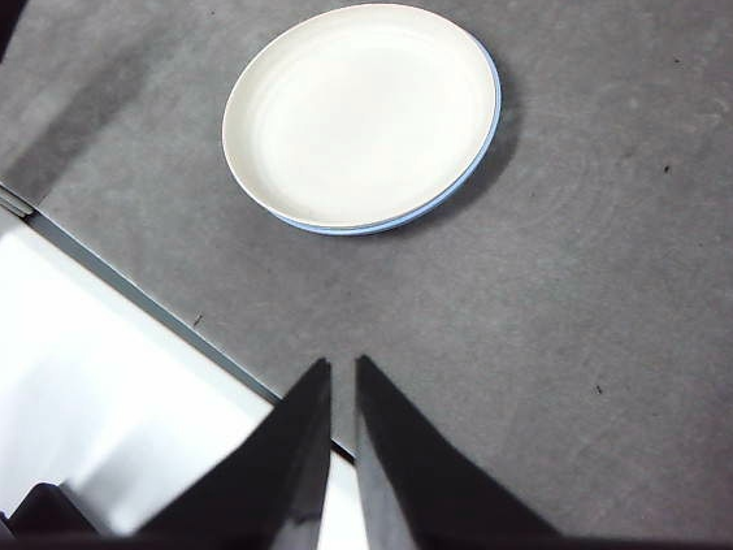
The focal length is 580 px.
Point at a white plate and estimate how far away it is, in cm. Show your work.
Pixel: (360, 117)
Endpoints: (238, 180), (488, 55)
Apparent size = sqrt((488 - 238)^2 + (180 - 55)^2) = 280 px
Actual size: about 20.0 cm
Distance = focal length * actual size / apparent size = 580 * 20.0 / 280 = 41.4 cm
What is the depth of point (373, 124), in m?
0.445
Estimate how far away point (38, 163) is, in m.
0.555
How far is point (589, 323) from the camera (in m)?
0.341
